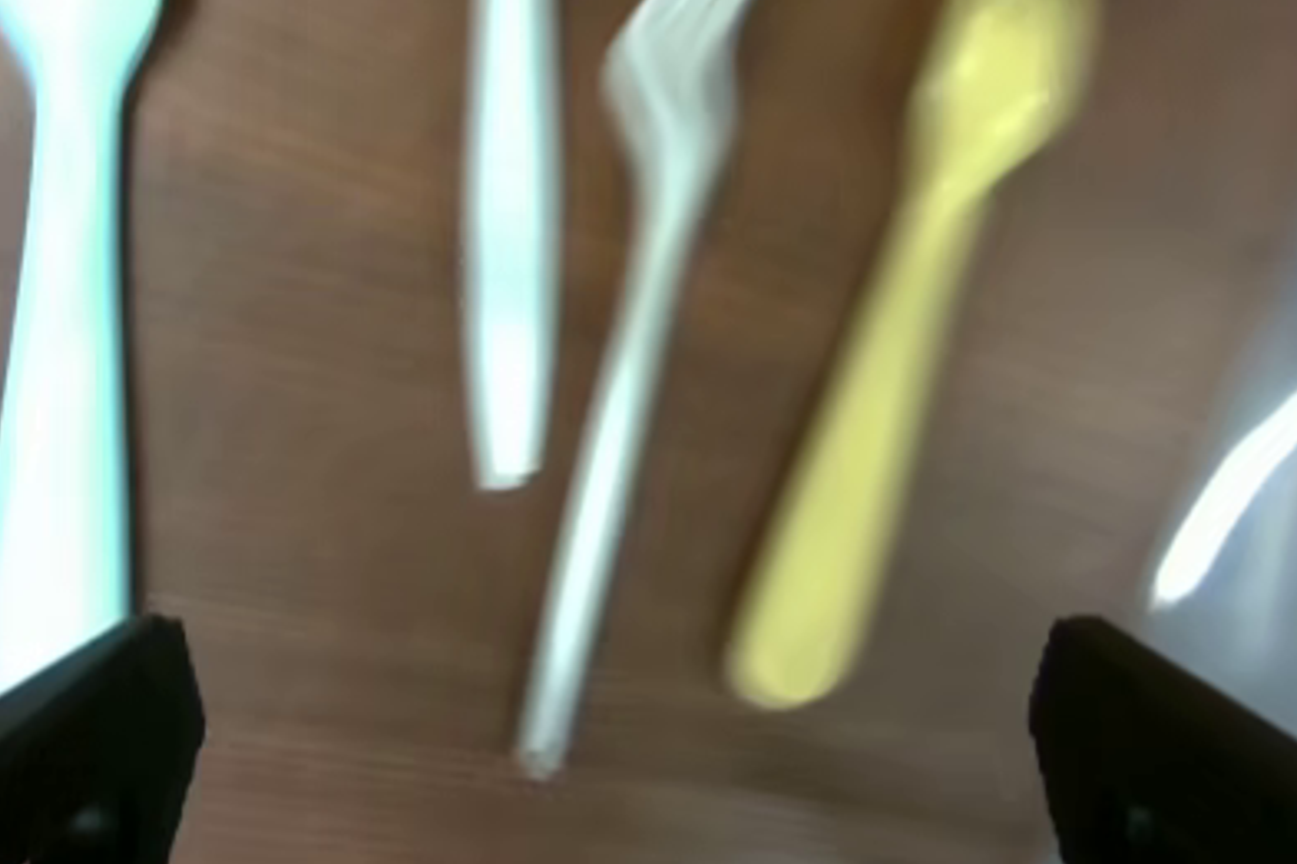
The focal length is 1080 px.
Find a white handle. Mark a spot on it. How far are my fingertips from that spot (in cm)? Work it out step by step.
Where the fingertips would meet: at (616, 668), depth ≈ 9.5 cm
White handle: at (511, 137), depth ≈ 18.3 cm
Forward = object depth - fingertip depth = 18.3 - 9.5 = 8.8 cm
Right of the fingertips ≈ -1.9 cm
Down from the fingertips ≈ -5.9 cm
Total distance = √(forward² + right² + down²) = √(8.8² + (-1.9)² + (-5.9)²) = 10.8 cm
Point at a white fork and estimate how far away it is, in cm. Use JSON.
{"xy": [673, 54], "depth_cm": 19.0}
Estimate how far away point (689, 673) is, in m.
0.205
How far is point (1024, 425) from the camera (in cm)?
21.7
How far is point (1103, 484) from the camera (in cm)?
22.3
